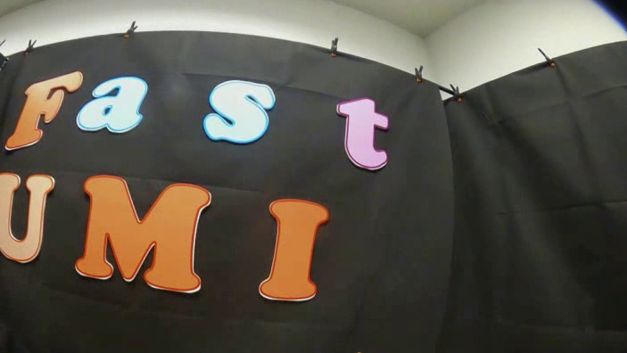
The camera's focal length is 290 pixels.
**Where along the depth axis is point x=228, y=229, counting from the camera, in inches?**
I'd estimate 27.9 in.

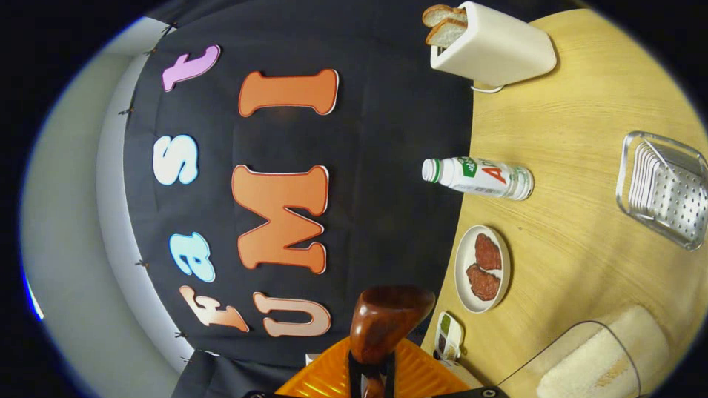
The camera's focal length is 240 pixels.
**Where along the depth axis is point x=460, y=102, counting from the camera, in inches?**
I'd estimate 24.0 in.

